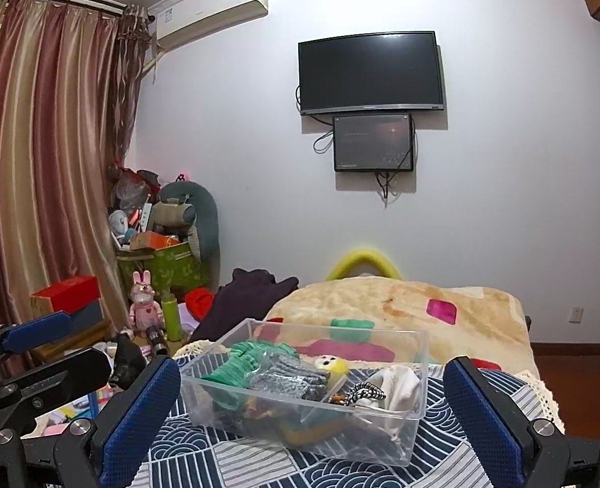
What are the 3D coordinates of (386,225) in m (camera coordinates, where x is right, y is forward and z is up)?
(0.442, 1.576, 0.101)

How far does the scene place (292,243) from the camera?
178.5 cm

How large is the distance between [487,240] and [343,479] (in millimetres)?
1493

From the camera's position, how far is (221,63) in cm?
173.1

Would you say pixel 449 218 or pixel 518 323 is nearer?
pixel 518 323

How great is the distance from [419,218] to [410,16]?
44.11 inches

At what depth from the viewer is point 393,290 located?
33.85 inches

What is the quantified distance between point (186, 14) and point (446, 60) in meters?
1.625

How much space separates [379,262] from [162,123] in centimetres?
170.7

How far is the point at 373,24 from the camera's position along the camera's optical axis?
1376 mm

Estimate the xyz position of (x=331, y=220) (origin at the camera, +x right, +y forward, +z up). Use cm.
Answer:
(16.8, 167.9, 12.3)

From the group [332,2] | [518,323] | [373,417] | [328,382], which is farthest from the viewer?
[332,2]

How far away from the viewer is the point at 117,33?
162.2 centimetres

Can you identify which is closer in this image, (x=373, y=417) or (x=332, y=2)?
(x=373, y=417)

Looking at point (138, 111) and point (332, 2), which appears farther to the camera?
point (138, 111)

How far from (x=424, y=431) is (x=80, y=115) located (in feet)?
7.040

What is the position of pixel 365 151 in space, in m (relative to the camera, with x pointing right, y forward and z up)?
(0.313, 1.471, 0.450)

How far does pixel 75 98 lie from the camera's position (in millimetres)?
1430

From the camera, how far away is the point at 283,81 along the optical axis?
162.0cm

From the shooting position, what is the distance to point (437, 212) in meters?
1.468

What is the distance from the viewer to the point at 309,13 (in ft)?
4.860

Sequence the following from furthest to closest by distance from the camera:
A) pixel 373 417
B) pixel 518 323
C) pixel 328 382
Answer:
pixel 518 323 > pixel 328 382 > pixel 373 417

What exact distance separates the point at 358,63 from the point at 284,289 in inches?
46.21
